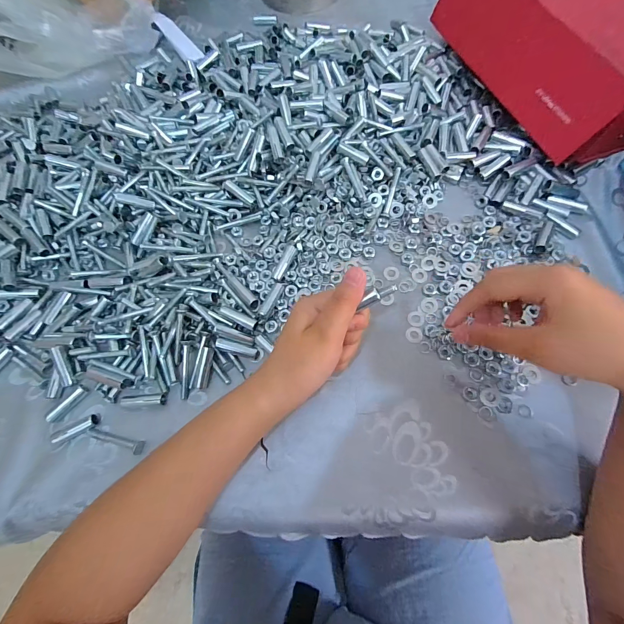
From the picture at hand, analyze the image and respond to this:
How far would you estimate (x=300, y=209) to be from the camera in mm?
371

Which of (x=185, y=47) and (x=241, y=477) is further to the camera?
(x=185, y=47)

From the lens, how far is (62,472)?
0.29 meters

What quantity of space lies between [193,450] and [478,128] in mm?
464

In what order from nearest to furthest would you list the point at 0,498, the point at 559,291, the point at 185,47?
the point at 559,291
the point at 0,498
the point at 185,47

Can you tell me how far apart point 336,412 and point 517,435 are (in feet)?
0.51

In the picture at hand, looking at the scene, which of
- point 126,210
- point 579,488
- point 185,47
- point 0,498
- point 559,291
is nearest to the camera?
point 559,291

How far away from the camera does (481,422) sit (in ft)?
0.93

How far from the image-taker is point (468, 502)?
264 mm

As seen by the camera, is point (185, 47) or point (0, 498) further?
point (185, 47)

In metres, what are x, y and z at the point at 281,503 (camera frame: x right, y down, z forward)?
(-0.025, 0.162, 0.274)

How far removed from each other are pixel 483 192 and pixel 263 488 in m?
0.39

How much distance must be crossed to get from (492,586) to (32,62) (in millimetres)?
1000

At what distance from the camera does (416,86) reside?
1.363 feet

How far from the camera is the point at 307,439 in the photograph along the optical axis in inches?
11.35

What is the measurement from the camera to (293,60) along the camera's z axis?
1.446 ft

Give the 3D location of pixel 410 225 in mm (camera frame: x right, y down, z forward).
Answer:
(109, -95, 356)

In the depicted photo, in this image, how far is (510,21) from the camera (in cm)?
37.9

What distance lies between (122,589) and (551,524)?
326 mm

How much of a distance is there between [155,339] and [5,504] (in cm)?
19.0

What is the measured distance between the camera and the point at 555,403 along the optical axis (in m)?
0.29

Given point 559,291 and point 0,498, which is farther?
point 0,498

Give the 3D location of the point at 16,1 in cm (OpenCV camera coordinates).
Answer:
(-43.8, -46.0, 48.0)
